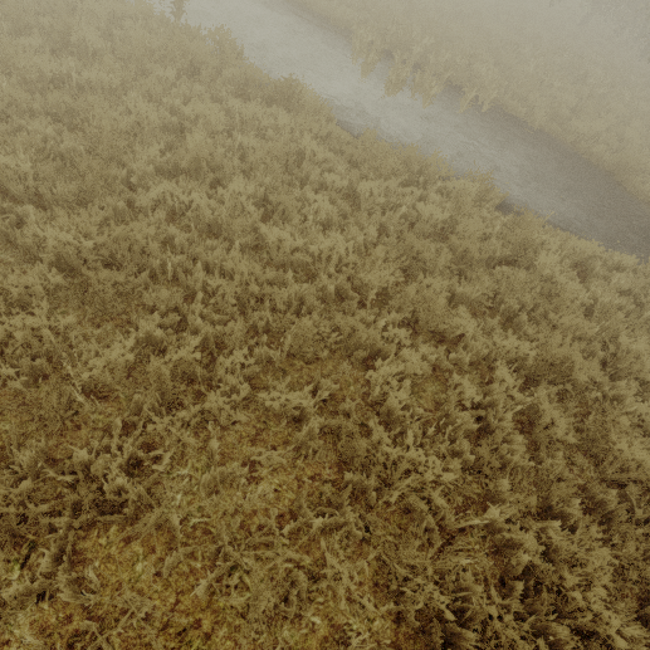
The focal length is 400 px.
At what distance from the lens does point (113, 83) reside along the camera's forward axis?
6282 millimetres

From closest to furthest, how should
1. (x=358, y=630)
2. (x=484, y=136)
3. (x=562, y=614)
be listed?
(x=358, y=630)
(x=562, y=614)
(x=484, y=136)

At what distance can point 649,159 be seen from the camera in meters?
10.3

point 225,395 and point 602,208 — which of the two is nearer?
point 225,395

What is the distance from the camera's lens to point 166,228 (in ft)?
16.4

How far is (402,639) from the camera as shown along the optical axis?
11.1 feet

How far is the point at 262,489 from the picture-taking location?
3.64 meters

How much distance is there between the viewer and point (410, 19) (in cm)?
1410

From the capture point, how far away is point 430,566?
313 cm

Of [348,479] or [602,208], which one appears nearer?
[348,479]

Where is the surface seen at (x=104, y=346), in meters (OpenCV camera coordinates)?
(-2.24, 0.20, 4.08)

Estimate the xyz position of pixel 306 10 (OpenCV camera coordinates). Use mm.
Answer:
(-637, -10430, 12618)

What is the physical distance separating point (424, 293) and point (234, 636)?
3923 millimetres

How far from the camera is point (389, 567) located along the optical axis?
11.4ft

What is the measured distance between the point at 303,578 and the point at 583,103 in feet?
50.5

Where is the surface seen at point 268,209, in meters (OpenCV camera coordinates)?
(-0.88, -1.80, 6.08)

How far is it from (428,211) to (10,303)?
216 inches

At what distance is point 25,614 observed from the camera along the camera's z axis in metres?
2.85

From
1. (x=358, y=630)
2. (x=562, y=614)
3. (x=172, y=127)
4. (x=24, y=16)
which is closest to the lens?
(x=358, y=630)

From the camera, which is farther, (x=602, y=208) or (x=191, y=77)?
(x=602, y=208)

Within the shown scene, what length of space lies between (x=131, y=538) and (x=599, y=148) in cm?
1302

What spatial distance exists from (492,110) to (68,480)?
42.3 feet

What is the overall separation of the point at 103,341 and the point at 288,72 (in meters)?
8.49
